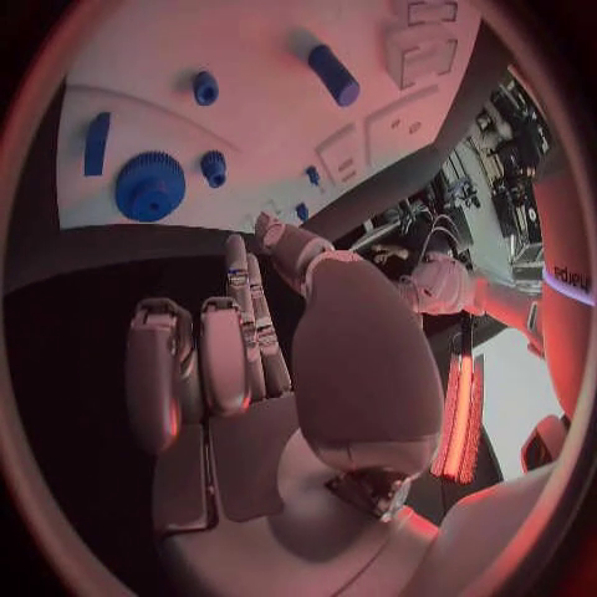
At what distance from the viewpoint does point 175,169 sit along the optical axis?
96 millimetres

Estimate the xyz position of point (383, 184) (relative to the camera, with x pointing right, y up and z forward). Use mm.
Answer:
(219, 224, 342)

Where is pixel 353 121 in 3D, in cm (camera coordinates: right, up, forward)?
(6.7, 15.9, 14.1)

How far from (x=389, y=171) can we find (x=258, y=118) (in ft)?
1.035

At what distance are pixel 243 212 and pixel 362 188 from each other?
0.264m

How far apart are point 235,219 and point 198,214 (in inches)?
2.45

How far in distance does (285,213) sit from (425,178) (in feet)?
1.664

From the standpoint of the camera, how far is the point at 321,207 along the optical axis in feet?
1.085

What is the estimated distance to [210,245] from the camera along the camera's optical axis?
0.853 ft

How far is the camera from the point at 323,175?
22.6cm

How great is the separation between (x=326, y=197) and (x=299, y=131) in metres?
0.177

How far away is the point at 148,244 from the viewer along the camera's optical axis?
0.163m

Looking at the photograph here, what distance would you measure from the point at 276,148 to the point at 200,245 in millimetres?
176

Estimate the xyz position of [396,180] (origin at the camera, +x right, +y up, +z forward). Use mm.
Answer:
(264, 245, 347)

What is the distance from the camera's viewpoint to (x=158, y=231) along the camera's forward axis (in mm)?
158

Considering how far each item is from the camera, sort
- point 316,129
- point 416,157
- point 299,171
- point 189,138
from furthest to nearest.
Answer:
1. point 416,157
2. point 299,171
3. point 316,129
4. point 189,138

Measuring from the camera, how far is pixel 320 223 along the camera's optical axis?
1.387ft

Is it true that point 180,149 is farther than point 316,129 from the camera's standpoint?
No

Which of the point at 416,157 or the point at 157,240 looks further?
the point at 416,157

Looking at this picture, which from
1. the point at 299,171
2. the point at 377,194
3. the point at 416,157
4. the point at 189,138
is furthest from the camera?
the point at 377,194

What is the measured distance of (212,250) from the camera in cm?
28.0

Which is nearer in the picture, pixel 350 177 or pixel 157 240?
pixel 157 240

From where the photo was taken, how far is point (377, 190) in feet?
1.200
